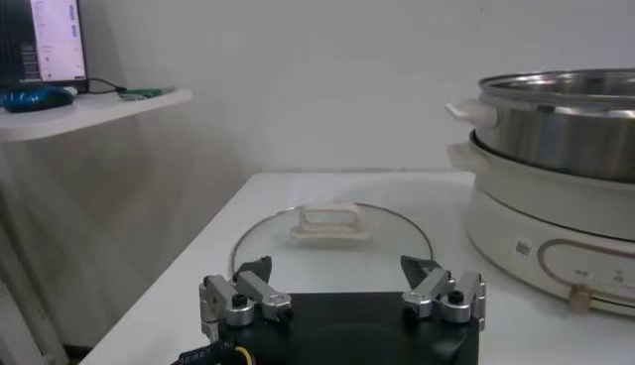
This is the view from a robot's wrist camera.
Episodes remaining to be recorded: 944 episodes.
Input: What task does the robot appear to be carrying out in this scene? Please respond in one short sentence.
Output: The robot appears to be reaching for a glass lid on the table, next to a cooking appliance.
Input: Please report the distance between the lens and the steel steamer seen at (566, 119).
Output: Close to 29.1cm.
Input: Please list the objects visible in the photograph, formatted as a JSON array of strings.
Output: ["glass lid", "electric cooker", "metal pot", "white table", "gripper", "screen", "white shelf", "blue object", "cable"]
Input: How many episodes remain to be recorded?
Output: There are 944 episodes remaining to be recorded.
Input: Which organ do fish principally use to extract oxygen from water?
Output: Their gills
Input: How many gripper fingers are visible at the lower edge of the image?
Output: Two gripper fingers
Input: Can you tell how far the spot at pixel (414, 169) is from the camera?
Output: Its depth is about 75.1cm.
